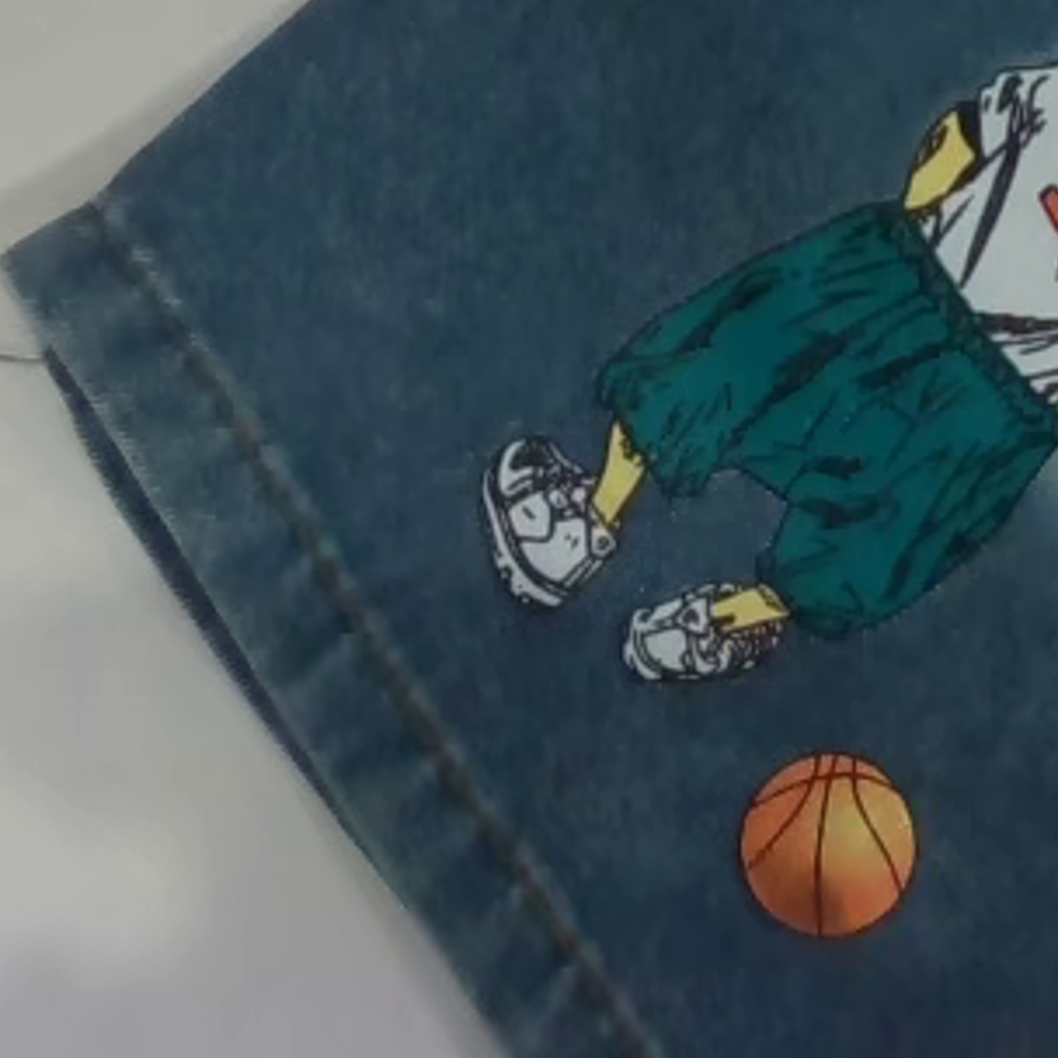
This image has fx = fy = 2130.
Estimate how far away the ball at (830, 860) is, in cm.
32.3
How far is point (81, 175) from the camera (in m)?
0.332
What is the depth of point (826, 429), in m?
0.348
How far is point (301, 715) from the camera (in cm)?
32.3
